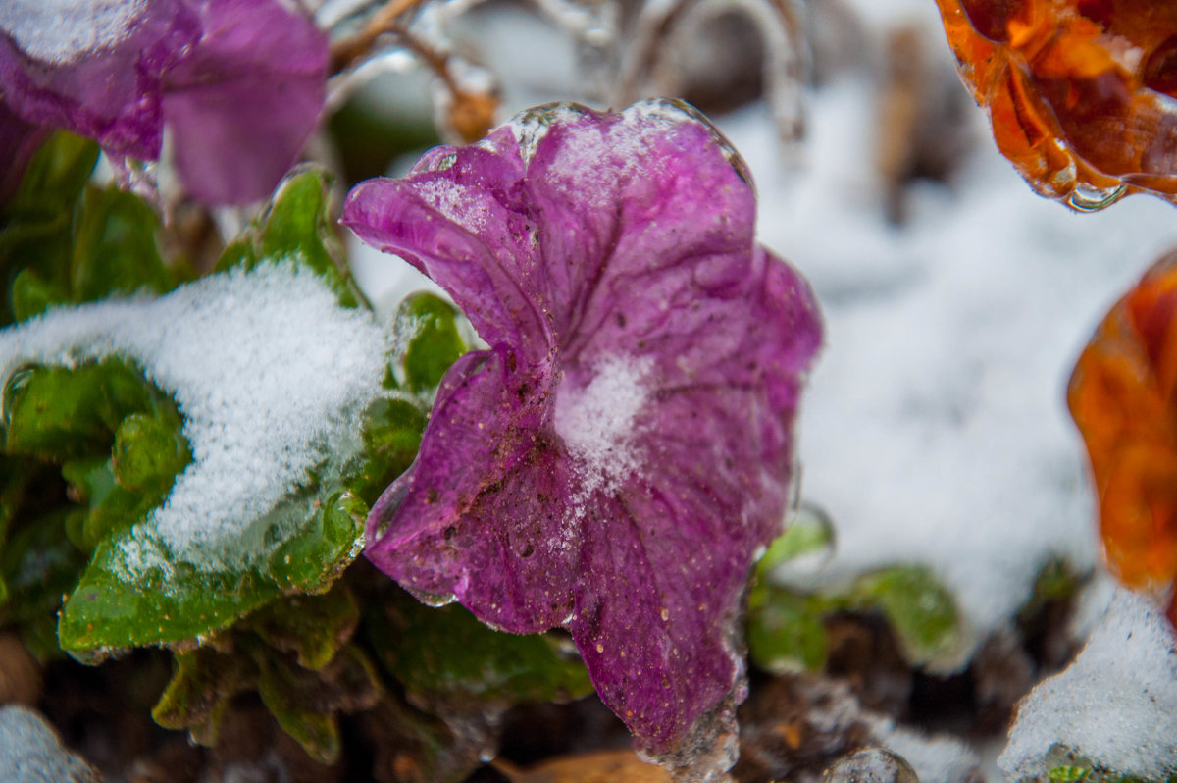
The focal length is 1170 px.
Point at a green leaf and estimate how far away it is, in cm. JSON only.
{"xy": [206, 593], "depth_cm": 11.8}
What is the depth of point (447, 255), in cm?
10.6
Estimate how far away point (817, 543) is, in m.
0.155
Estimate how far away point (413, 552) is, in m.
0.105
